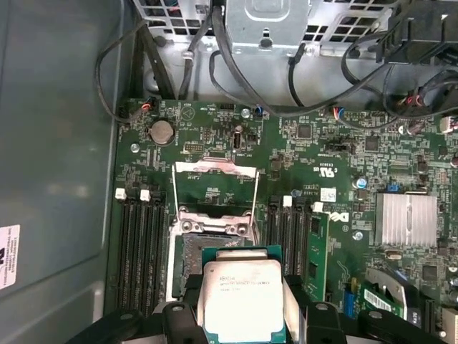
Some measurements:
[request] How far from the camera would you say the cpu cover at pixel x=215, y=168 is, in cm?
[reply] It's about 24.4 cm away.
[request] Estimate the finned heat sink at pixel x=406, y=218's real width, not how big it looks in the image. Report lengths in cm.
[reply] Maybe 4.7 cm.
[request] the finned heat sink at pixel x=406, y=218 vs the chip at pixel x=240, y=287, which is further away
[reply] The finned heat sink, by depth.
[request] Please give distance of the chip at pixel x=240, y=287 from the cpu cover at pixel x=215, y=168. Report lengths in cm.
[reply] Somewhere around 11.5 cm.
